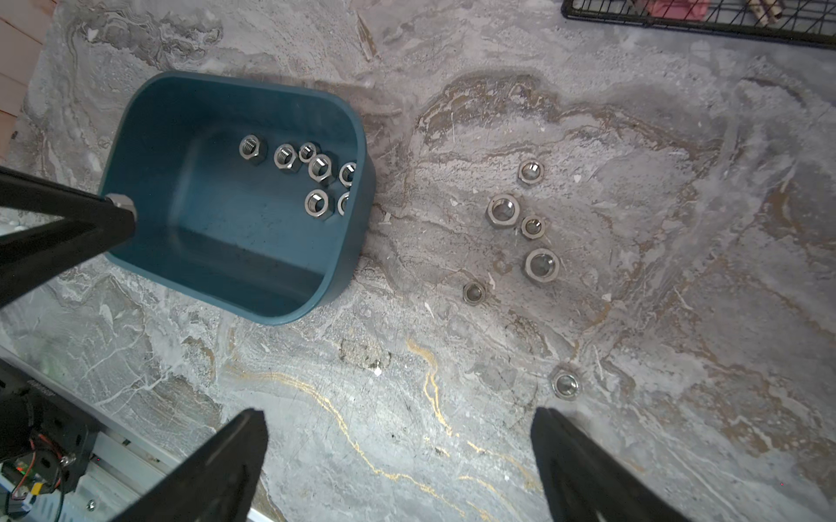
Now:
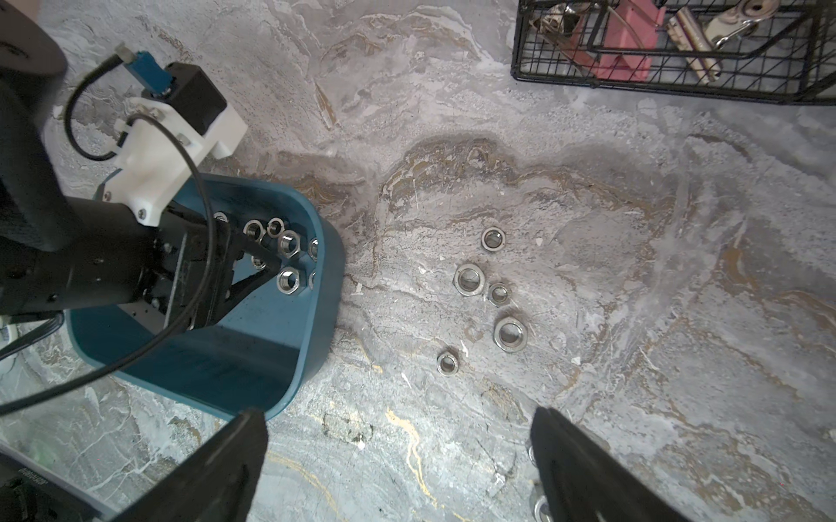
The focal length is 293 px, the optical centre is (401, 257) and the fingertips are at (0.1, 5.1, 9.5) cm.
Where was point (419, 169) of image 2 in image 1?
[458, 103]
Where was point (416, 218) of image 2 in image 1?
[452, 150]
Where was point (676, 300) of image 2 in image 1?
[716, 241]
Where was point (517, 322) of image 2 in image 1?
[549, 253]
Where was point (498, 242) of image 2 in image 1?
[535, 175]
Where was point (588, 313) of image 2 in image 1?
[623, 251]
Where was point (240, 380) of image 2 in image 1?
[259, 296]
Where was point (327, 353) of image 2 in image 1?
[350, 280]
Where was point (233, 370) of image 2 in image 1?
[252, 288]
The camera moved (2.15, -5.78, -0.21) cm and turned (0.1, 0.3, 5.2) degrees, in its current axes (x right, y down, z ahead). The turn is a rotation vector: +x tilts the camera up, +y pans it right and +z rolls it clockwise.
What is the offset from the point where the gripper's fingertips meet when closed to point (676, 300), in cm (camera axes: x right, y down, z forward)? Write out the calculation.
Match in image 1: (716, 241)
Lens distortion: small
With the camera's turn undone = (716, 241) rotated by (-0.1, -0.3, -5.2) degrees = (710, 213)
Parallax in y = 213 − 300 = -87 px
Pixels from centre = 213 − 257 = -44 px
Depth = (focal length × move down − pixels from centre × move ahead) / parallax = (293 × (-5.78) − (-44) × (-0.21)) / (-87) = (-1693.54 − 9.24) / (-87) = -1702.78 / (-87) = 19.6 cm
Right of the camera ≈ 18.6 cm
Down from the camera ≈ 2.7 cm
Offset = (right, down, depth) − fingertips = (18.6, 2.7, 19.6) − (0.1, 5.1, 9.5) = (18.5, -2.4, 10.1) cm
Between the fingers? no
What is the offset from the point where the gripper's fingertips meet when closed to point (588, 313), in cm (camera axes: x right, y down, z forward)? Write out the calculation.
Match in image 1: (623, 251)
Lens distortion: small
With the camera's turn undone = (623, 251) rotated by (-0.1, -0.3, -5.2) degrees = (619, 232)
Parallax in y = 232 − 313 = -81 px
Pixels from centre = 232 − 257 = -25 px
Depth = (focal length × move down − pixels from centre × move ahead) / parallax = (293 × (-5.78) − (-25) × (-0.21)) / (-81) = (-1693.54 − 5.25) / (-81) = -1698.79 / (-81) = 21.0 cm
Right of the camera ≈ 13.5 cm
Down from the camera ≈ 3.8 cm
Offset = (right, down, depth) − fingertips = (13.5, 3.8, 21.0) − (0.1, 5.1, 9.5) = (13.4, -1.3, 11.5) cm
Between the fingers? no
